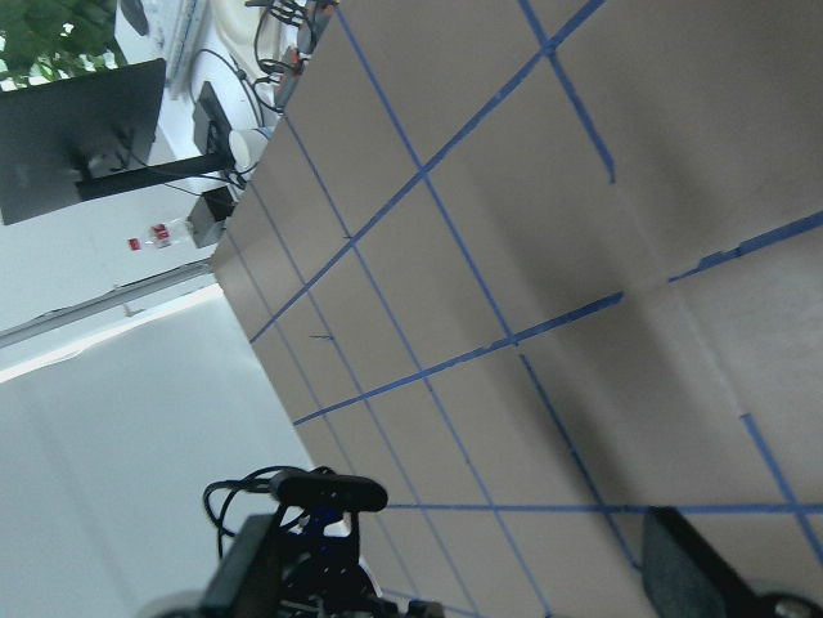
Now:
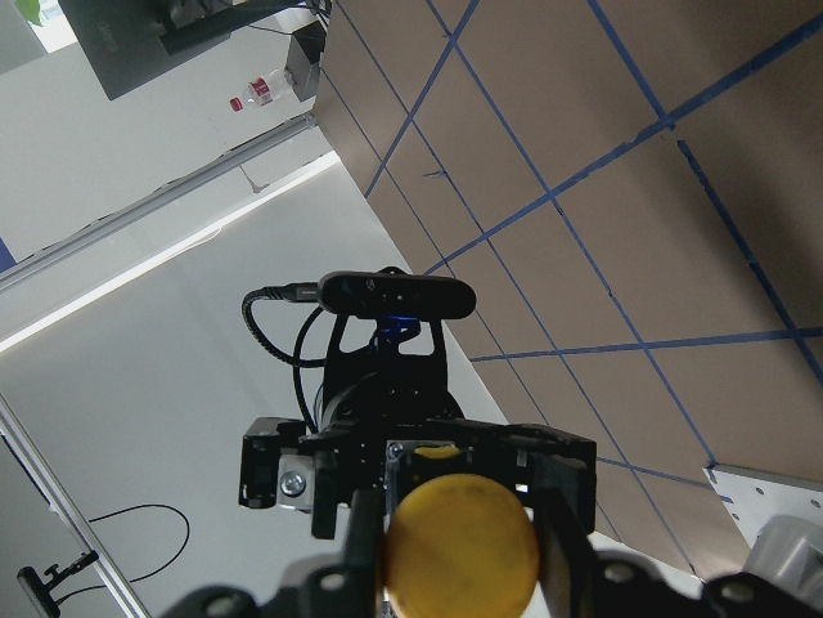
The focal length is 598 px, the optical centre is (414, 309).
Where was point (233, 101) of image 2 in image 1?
[131, 241]
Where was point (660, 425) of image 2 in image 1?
[504, 579]
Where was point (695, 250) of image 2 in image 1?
[532, 436]
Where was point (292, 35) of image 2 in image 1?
[201, 196]
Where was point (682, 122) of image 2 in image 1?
[523, 343]
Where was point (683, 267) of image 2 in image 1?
[523, 447]
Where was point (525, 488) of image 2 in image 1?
out of view
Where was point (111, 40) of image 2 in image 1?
[24, 181]
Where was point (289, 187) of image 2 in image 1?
[165, 314]
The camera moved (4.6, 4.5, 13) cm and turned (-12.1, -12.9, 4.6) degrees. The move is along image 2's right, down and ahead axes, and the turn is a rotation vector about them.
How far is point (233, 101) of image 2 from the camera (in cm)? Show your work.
Same point in image 1: (131, 241)
Lens distortion: small
With the camera's turn undone = (131, 241) rotated by (12.1, 12.9, -4.6) degrees = (265, 136)
Parallax in y = 136 − 101 = 35 px
Pixels from centre = 136 − 309 = -173 px
Depth = (focal length × move down − pixels from centre × move ahead) / parallax = (598 × 4.5 − (-173) × 13) / 35 = (2691 − (-2249)) / 35 = 4940 / 35 = 141.1 cm
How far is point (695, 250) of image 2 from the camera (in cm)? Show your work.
Same point in image 1: (532, 436)
Lens distortion: small
With the camera's turn undone = (532, 436) rotated by (12.1, 12.9, -4.6) degrees = (683, 296)
Parallax in y = 296 − 250 = 46 px
Pixels from centre = 296 − 309 = -13 px
Depth = (focal length × move down − pixels from centre × move ahead) / parallax = (598 × 4.5 − (-13) × 13) / 46 = (2691 − (-169)) / 46 = 2860 / 46 = 62.2 cm
